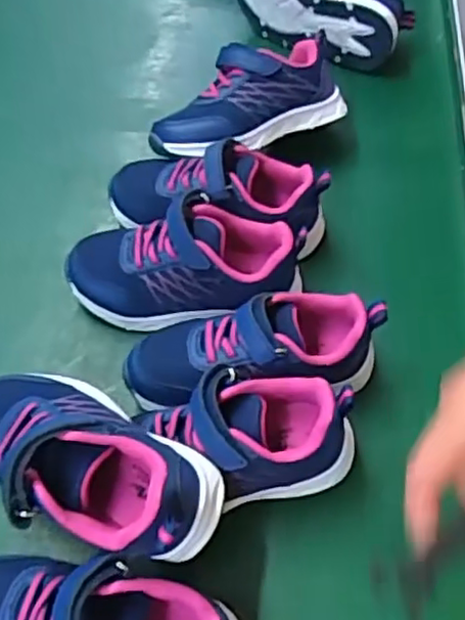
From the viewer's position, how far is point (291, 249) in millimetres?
471

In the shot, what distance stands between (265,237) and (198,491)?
0.21 meters

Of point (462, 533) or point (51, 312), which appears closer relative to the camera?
point (462, 533)

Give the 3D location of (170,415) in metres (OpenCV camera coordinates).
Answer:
(-0.038, 0.066, 0.420)

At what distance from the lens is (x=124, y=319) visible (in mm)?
510

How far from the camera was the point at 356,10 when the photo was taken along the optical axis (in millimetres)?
633

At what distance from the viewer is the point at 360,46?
2.151 ft

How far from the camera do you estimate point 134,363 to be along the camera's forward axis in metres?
0.46

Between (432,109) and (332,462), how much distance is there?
396mm

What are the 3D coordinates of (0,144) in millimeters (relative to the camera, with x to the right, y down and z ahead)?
(-205, -146, 633)

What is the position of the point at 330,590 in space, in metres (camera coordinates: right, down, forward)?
(0.062, 0.177, 0.416)

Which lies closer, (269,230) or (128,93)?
(269,230)

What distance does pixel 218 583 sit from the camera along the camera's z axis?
0.41 meters

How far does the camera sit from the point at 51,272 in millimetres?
563

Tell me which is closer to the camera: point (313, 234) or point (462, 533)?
point (462, 533)

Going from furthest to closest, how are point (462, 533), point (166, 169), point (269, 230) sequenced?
point (166, 169) > point (269, 230) > point (462, 533)

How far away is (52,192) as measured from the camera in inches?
23.55

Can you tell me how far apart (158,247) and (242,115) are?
13.7 cm

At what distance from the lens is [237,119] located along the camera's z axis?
1.774ft

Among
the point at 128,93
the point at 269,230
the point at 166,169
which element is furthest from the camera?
the point at 128,93

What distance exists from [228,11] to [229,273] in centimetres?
39.3

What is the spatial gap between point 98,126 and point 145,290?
0.764 feet

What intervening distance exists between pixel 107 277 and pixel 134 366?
7.6cm
